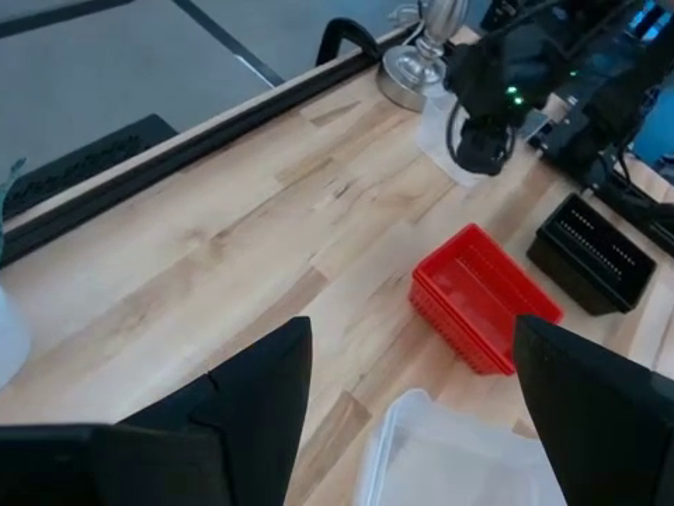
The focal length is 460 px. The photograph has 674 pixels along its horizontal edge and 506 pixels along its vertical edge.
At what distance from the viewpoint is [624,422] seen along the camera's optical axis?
63mm

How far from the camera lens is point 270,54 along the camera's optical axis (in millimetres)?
2150

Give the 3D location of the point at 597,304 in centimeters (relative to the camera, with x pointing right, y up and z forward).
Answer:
(35.1, -6.9, 58.5)

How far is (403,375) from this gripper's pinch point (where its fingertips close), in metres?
0.407

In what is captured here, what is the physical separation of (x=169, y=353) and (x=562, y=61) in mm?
449

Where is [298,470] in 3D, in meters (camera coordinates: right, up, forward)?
(-0.035, -0.201, 0.420)

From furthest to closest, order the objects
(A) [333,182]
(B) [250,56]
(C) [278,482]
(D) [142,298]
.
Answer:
(B) [250,56]
(A) [333,182]
(D) [142,298]
(C) [278,482]

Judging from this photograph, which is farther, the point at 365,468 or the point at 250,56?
the point at 250,56

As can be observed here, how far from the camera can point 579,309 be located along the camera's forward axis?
61.2 cm

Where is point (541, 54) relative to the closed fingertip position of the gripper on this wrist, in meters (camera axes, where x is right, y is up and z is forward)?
(0.160, 0.193, 0.275)

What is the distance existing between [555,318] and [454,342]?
0.125 meters

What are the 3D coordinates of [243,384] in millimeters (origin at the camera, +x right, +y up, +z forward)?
(-14, -20, 72)

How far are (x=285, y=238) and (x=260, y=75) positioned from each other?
5.616 feet

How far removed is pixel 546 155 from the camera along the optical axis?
2.505 ft

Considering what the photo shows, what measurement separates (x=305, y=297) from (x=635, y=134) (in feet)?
1.921

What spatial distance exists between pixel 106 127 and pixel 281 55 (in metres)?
0.882

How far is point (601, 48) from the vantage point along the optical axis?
0.390m

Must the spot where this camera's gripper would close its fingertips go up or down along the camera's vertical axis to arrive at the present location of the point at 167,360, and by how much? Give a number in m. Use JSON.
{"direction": "down", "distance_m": 0.082}

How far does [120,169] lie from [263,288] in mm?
210

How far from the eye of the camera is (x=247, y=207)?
557 mm

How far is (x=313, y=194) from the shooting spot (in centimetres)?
59.5

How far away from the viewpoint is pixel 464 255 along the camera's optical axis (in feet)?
1.887

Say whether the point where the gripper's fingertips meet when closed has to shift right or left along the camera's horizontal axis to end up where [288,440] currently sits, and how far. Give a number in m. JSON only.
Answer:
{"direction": "left", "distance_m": 0.028}

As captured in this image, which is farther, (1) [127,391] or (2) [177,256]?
(2) [177,256]

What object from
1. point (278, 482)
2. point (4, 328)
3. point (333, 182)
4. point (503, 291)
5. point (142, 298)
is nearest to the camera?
point (278, 482)

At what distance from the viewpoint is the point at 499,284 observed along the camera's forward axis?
1.830ft
